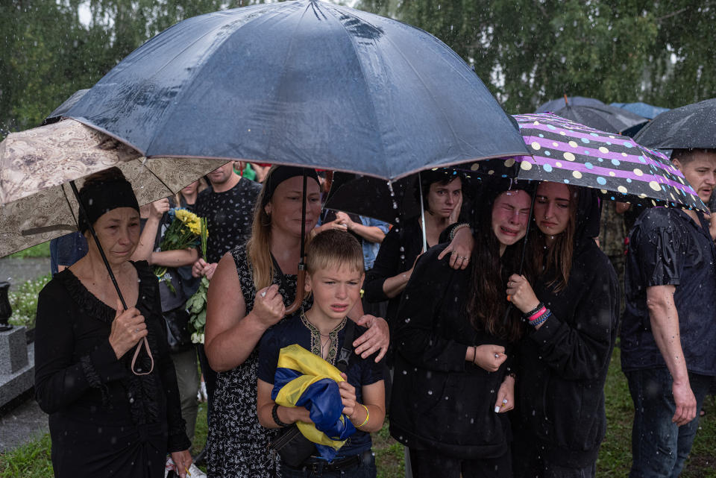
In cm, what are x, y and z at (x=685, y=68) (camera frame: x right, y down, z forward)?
(737, -384, 1409)

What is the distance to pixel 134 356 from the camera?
2727 millimetres

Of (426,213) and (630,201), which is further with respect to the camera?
(426,213)

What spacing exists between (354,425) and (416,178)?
88.6 inches

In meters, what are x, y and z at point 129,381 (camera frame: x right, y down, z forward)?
(-1.02, 0.64, 2.79)

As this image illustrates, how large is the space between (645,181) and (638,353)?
1.63m

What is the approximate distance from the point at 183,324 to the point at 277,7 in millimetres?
3106

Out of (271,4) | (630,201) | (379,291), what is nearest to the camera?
(271,4)

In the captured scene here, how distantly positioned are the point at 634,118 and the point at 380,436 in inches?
269

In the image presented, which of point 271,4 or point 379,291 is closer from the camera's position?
point 271,4

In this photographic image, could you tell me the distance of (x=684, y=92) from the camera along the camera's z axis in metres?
14.0

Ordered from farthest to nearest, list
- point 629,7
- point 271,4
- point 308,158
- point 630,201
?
point 629,7 → point 630,201 → point 271,4 → point 308,158

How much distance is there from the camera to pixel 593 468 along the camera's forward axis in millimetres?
3275

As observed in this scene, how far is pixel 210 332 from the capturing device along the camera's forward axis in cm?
283

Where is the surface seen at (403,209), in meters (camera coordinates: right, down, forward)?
(0.33, -0.21, 4.45)

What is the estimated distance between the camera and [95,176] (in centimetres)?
271

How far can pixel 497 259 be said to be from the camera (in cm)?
309

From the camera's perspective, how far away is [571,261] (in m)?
3.11

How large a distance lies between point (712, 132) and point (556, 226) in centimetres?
150

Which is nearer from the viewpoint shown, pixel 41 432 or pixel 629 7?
pixel 41 432

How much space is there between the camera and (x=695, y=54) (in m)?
13.9

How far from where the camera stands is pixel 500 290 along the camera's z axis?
122 inches

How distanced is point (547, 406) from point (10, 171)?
2564 mm
